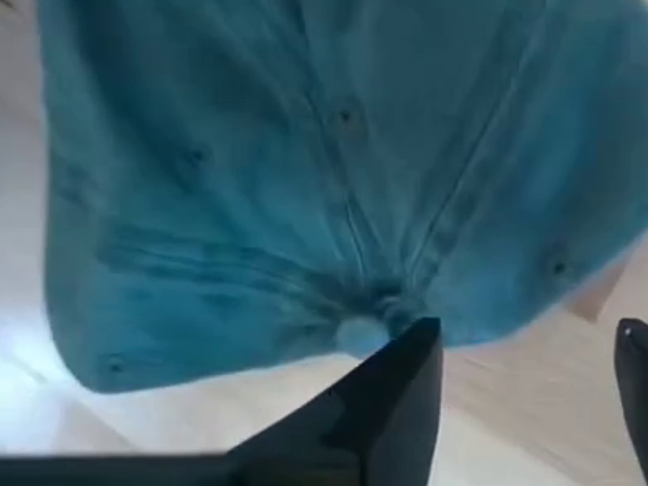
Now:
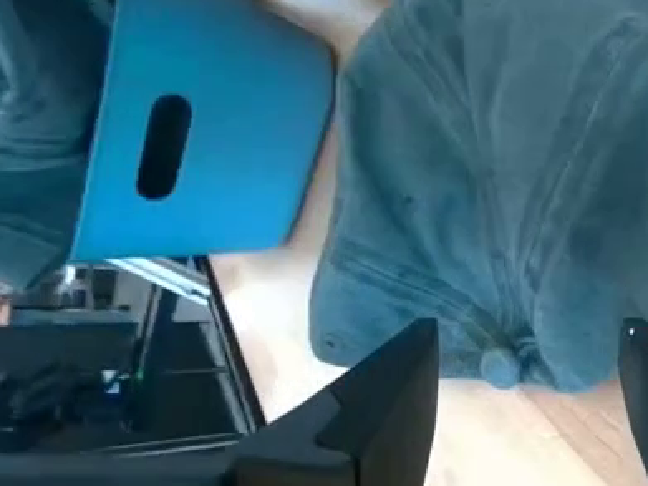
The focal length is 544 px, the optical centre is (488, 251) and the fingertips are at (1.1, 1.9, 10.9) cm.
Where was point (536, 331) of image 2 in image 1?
[425, 292]
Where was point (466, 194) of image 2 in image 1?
[280, 138]
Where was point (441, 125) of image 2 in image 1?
[232, 47]
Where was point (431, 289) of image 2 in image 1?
[247, 262]
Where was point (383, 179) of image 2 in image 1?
[153, 131]
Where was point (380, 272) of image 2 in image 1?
[181, 259]
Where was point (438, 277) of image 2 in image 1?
[250, 246]
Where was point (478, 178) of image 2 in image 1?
[299, 117]
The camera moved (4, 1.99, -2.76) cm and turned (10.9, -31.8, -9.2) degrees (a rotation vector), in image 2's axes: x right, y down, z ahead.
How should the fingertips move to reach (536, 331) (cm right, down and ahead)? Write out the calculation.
Match in image 1: (425, 292)
Lens distortion: small
Corrected for the turn = (425, 292) rotated by (-10.9, 31.8, 9.2) degrees = (730, 425)
Shift in x = 730 − 536 = 194 px
Pixels from centre = 730 − 488 = 242 px
Depth = (focal length × move right − pixels from centre × move ahead) ÷ shift = (544 × 4 − 242 × (-2.76)) ÷ 194 = (2176 − (-667.92)) ÷ 194 = 2843.92 ÷ 194 = 14.7 cm
Right of the camera = (x − centre x) × depth ÷ focal length = (536 − 488) × 14.7 ÷ 544 = 1.3 cm
Down from the camera = (y − centre y) × depth ÷ focal length = (331 − 251) × 14.7 ÷ 544 = 2.2 cm
Offset = (right, down, depth) − fingertips = (1.3, 2.2, 14.7) − (1.1, 1.9, 10.9) = (0.2, 0.3, 3.8) cm
Between the fingers? no
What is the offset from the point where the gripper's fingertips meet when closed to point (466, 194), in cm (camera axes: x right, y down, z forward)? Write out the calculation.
Match in image 1: (280, 138)
Lens distortion: small
Corrected for the turn = (280, 138) rotated by (-10.9, 31.8, 9.2) degrees = (604, 242)
Shift in x = 604 − 466 = 138 px
Pixels from centre = 604 − 488 = 116 px
Depth = (focal length × move right − pixels from centre × move ahead) ÷ shift = (544 × 4 − 116 × (-2.76)) ÷ 138 = (2176 − (-320.16)) ÷ 138 = 2496.16 ÷ 138 = 18.1 cm
Right of the camera = (x − centre x) × depth ÷ focal length = (466 − 488) × 18.1 ÷ 544 = -0.7 cm
Down from the camera = (y − centre y) × depth ÷ focal length = (194 − 251) × 18.1 ÷ 544 = -1.9 cm
Offset = (right, down, depth) − fingertips = (-0.7, -1.9, 18.1) − (1.1, 1.9, 10.9) = (-1.8, -3.8, 7.2) cm
Between the fingers? no
